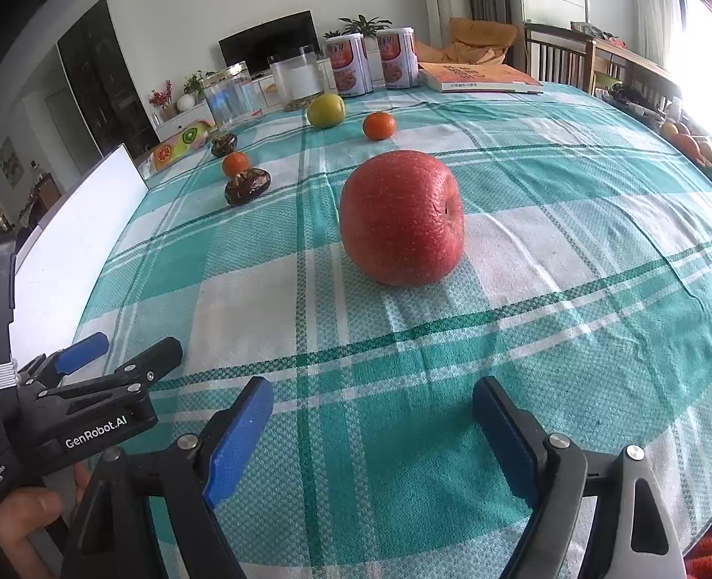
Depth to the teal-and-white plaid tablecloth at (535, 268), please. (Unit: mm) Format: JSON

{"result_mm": 149}

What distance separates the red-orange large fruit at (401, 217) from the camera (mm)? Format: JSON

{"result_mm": 117}

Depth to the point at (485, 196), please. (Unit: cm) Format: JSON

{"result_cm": 20}

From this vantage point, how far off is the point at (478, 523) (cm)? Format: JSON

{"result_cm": 8}

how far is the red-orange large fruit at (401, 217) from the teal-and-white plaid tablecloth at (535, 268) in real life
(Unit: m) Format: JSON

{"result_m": 0.09}

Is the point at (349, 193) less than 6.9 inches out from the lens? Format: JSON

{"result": true}

